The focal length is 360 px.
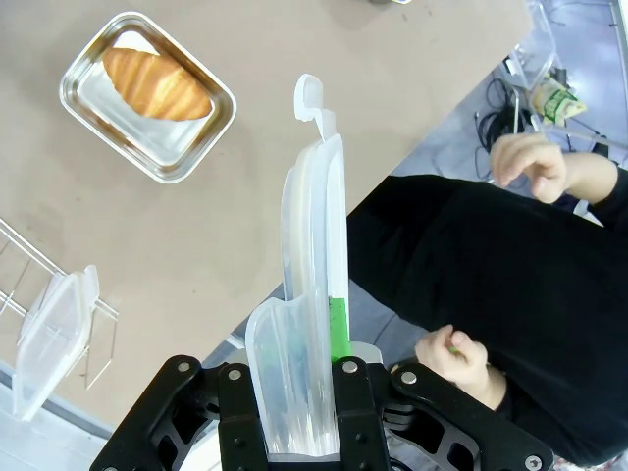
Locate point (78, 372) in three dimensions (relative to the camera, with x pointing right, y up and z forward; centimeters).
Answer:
(-36.2, -19.9, 44.3)

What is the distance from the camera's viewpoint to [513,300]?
1.649 feet

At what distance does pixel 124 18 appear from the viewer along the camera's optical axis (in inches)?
11.45

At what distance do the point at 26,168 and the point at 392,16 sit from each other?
54.8 centimetres

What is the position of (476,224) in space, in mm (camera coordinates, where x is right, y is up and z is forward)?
(297, 35, 608)

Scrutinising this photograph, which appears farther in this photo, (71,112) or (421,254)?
(421,254)

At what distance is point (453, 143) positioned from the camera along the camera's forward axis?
178.1 cm

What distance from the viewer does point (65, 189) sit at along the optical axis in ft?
1.181

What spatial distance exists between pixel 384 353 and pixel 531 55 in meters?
2.174

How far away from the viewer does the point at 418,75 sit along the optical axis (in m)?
0.518

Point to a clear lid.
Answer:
[309,286]

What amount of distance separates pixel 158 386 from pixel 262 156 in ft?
1.313

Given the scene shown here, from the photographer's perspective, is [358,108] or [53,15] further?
[358,108]

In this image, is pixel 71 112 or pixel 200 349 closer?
pixel 71 112

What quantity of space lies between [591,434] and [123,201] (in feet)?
2.359

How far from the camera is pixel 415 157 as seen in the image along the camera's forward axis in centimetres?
169.6

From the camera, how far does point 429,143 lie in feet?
5.587

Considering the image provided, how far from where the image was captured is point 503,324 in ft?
1.656
